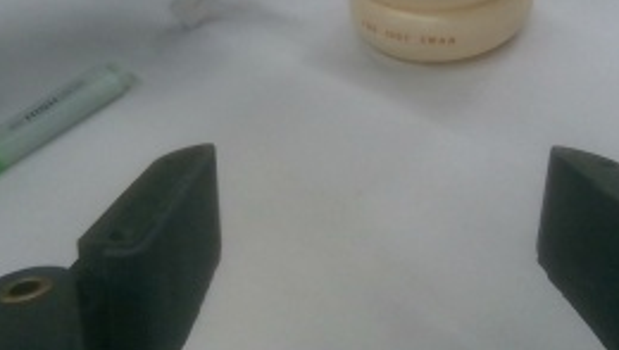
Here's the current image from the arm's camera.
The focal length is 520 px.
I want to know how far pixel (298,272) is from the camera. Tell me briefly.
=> Pixel (298,272) appears at a camera distance of 205 millimetres.
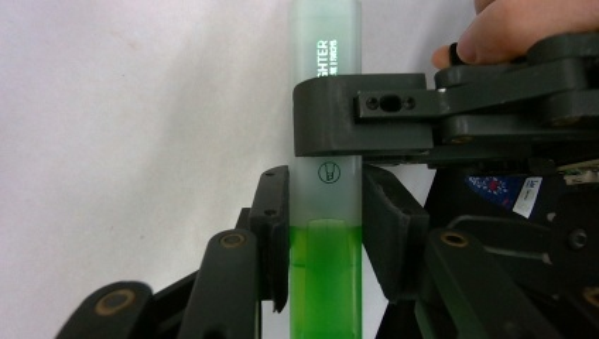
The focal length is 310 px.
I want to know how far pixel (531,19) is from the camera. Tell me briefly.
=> Pixel (531,19) appears at a camera distance of 92 millimetres.
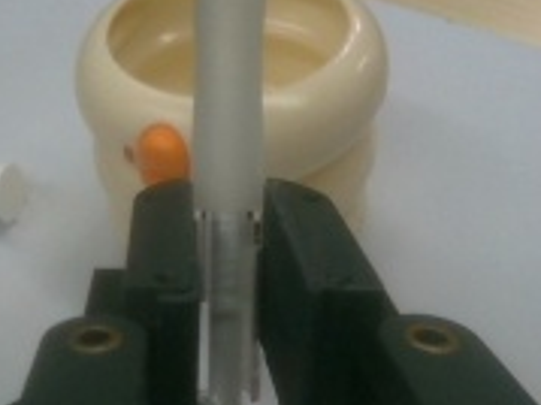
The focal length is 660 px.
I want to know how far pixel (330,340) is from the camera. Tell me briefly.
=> Pixel (330,340) appears at a camera distance of 73 millimetres.
